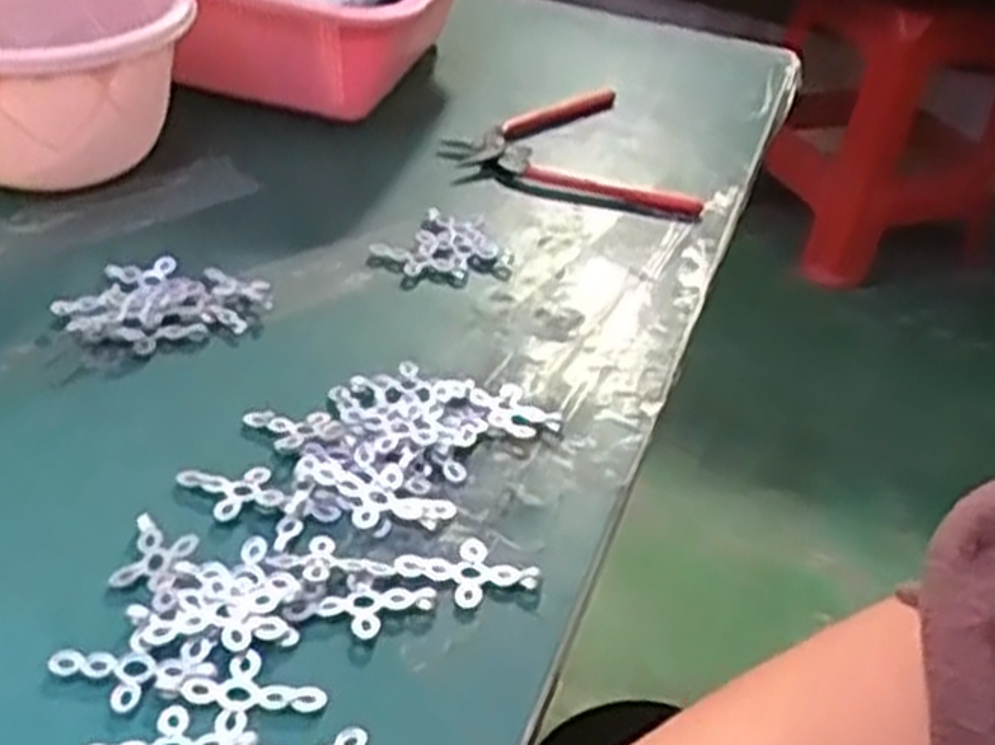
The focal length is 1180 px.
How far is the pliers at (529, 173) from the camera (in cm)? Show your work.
Edge pixels: (442, 142), (705, 204)
Physical size across the line of sight ≈ 15.7 cm
Size in the image = sqrt((705 - 442)^2 + (204 - 142)^2) = 270 px
Depth = focal length * physical size / size in the image = 1180 * 15.7 / 270 = 68.6 cm
